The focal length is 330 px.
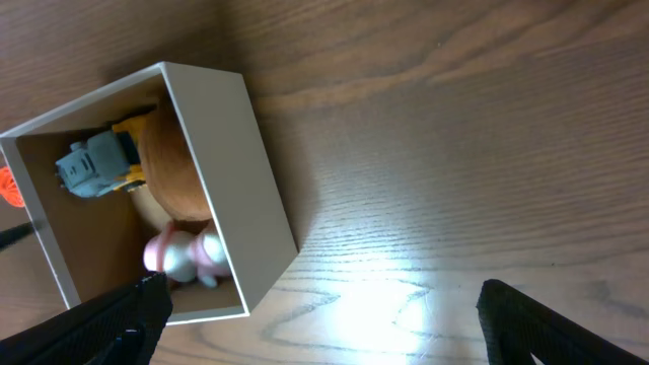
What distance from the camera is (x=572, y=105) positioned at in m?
0.242

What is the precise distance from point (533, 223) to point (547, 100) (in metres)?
0.097

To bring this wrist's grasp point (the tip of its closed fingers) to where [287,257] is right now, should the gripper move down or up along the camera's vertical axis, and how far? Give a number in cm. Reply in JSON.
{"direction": "down", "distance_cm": 3.8}

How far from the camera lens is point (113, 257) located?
1.159 feet

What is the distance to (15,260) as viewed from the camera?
465 millimetres

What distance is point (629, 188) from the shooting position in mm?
243

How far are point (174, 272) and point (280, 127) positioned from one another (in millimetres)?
174

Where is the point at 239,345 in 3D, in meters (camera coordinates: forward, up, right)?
(0.382, -0.191, -0.095)

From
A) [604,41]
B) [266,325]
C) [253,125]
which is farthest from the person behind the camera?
[266,325]

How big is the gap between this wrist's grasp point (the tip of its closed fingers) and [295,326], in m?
0.288

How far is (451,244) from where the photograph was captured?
28.9 cm

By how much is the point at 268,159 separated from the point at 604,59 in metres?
0.276

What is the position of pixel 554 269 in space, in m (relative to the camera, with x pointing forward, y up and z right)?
(0.269, -0.073, 0.192)

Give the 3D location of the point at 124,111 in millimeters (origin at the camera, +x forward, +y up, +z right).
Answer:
(297, 64, -179)

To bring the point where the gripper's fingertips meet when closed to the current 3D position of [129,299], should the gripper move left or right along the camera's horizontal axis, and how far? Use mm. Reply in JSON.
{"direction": "left", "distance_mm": 46}

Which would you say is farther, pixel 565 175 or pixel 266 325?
pixel 266 325

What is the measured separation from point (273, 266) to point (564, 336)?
0.245 meters

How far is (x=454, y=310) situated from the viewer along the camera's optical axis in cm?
30.0

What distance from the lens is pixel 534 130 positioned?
0.828 ft

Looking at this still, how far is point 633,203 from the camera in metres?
0.244

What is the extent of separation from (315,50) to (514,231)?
0.748ft

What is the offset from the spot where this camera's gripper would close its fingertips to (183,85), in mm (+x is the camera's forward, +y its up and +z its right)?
(143, 104, -100)

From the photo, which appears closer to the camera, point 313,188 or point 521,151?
point 521,151

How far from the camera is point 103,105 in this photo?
267 mm

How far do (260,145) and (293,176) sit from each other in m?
0.043

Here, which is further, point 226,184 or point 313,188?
point 313,188

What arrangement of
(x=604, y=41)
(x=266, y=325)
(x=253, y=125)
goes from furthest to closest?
(x=266, y=325) > (x=253, y=125) > (x=604, y=41)
